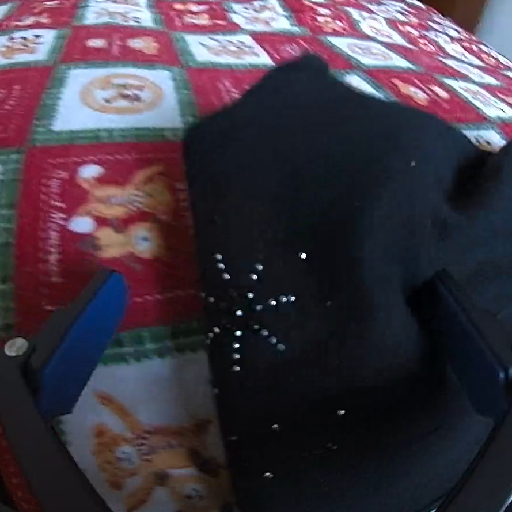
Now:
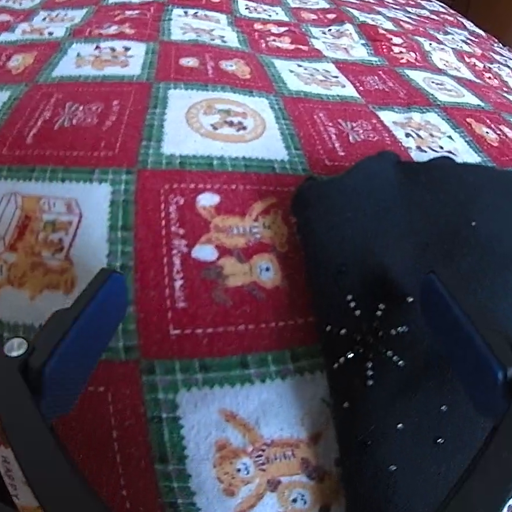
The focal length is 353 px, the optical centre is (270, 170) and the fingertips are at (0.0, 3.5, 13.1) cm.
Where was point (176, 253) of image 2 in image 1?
[55, 227]
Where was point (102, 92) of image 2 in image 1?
[7, 79]
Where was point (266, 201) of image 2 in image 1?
[151, 168]
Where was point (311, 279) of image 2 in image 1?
[196, 248]
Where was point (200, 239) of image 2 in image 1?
[78, 211]
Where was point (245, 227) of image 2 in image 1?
[124, 196]
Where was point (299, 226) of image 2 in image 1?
[185, 193]
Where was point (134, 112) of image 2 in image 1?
[33, 94]
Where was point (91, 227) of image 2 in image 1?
out of view
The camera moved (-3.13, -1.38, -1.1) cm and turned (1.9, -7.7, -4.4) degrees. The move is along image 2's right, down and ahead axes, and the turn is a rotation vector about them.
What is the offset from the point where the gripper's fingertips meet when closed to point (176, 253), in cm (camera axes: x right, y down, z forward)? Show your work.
In image 1: (55, 227)
Lens distortion: too large to triangulate
Depth by eye ≈ 14.0 cm
Right of the camera ≈ -3.9 cm
Down from the camera ≈ 3.4 cm
Offset = (right, down, depth) - fingertips = (-3.9, 3.4, 14.0) - (0.0, 3.5, 13.1) = (-3.9, -0.1, 0.9) cm
Between the fingers? maybe
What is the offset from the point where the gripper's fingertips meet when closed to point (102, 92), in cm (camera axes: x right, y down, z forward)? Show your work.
In image 1: (7, 79)
Lens distortion: too large to triangulate
Depth by eye ≈ 21.6 cm
Right of the camera ≈ -11.5 cm
Down from the camera ≈ -5.3 cm
Offset = (right, down, depth) - fingertips = (-11.5, -5.3, 21.6) - (0.0, 3.5, 13.1) = (-11.5, -8.8, 8.5) cm
Between the fingers? no
